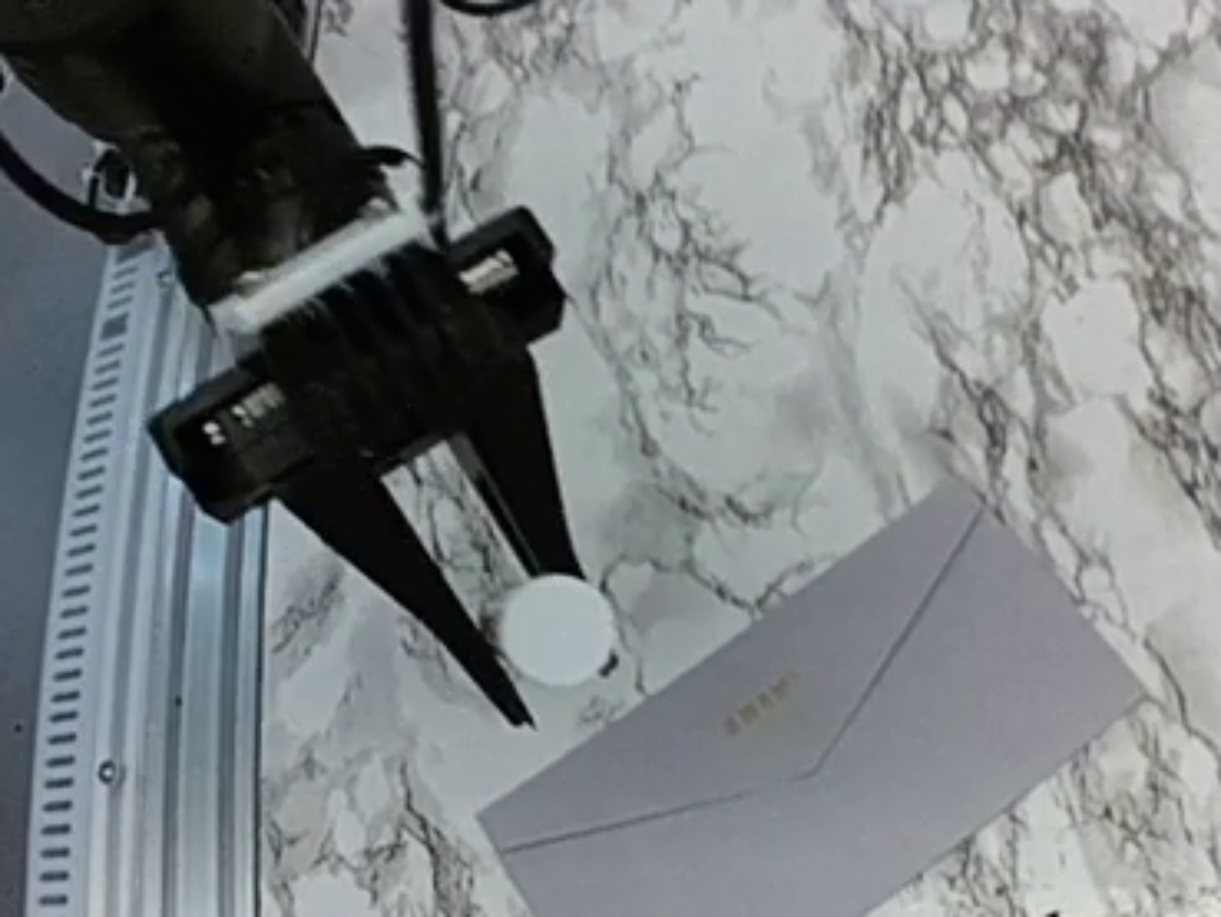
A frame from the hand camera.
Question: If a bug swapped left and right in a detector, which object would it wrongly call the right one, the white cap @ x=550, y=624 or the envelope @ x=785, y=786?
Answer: the white cap

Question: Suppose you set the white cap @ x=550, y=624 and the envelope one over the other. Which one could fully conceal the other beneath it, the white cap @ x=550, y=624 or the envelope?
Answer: the envelope

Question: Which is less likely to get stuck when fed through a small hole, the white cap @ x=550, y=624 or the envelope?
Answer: the white cap

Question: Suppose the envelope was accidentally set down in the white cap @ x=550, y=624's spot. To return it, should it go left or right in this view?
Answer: right

